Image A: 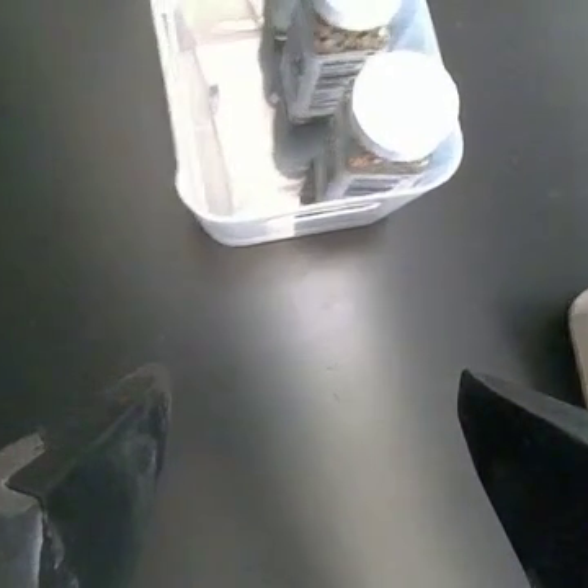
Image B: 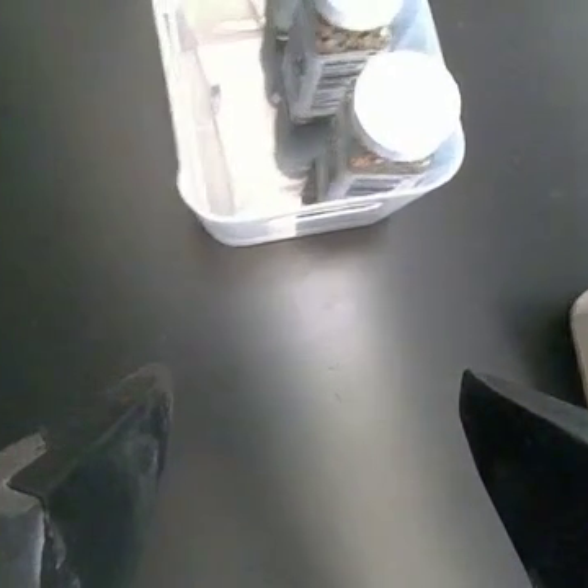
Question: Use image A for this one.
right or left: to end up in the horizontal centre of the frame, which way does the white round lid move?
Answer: left

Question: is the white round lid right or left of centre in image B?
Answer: right

